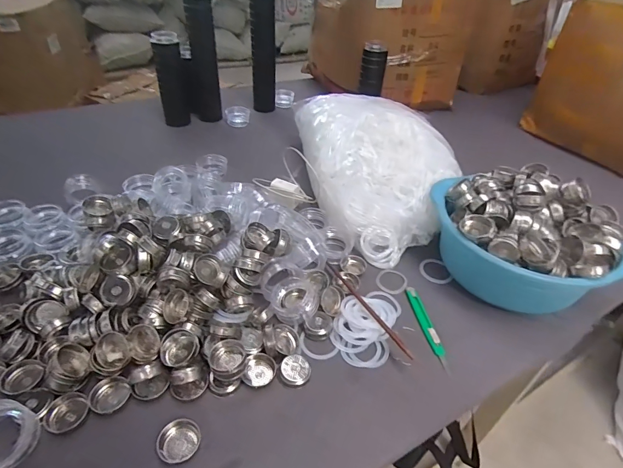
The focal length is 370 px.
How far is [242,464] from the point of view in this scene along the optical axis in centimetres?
41.1

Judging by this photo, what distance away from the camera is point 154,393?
0.459 metres

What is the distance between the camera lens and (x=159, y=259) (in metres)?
0.537

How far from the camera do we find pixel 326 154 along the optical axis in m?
0.766

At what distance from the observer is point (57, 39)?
1.906 metres

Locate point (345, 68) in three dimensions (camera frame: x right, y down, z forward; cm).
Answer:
(10.7, -51.6, 116.5)

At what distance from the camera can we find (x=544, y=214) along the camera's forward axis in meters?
0.585

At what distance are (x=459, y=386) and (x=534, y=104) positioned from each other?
103.2cm

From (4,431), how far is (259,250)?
0.359 m

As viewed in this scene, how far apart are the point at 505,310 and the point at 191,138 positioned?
3.072ft

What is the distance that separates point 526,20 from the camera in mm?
1297

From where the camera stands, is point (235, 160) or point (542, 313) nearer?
point (542, 313)

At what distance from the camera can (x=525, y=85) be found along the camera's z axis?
1.441 m

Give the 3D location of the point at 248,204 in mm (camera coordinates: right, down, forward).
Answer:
(-118, -55, 693)

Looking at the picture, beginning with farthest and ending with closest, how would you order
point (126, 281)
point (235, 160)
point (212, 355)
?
1. point (235, 160)
2. point (126, 281)
3. point (212, 355)

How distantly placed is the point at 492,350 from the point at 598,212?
292mm

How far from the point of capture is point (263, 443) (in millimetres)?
430

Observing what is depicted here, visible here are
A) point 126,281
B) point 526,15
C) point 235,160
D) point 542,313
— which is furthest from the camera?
point 526,15

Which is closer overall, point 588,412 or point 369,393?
point 369,393

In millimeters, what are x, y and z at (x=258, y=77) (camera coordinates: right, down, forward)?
(-157, -464, 1107)

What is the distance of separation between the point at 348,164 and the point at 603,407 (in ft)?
4.055

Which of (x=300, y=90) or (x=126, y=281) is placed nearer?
(x=126, y=281)

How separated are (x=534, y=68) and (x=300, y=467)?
1603 mm
